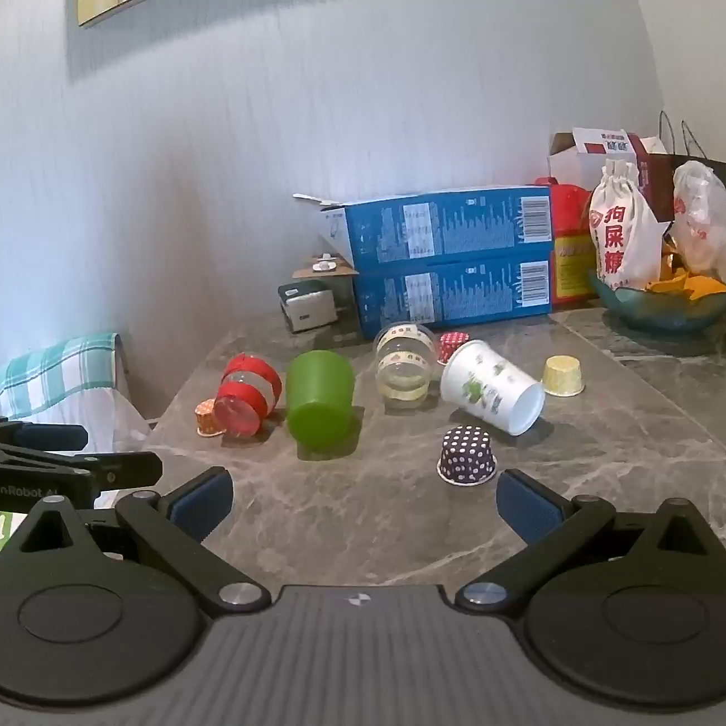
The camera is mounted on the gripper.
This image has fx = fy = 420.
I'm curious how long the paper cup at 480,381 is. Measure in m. 0.094
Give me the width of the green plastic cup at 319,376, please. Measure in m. 0.059
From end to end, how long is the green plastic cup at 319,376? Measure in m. 0.096
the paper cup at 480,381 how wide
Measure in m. 0.056
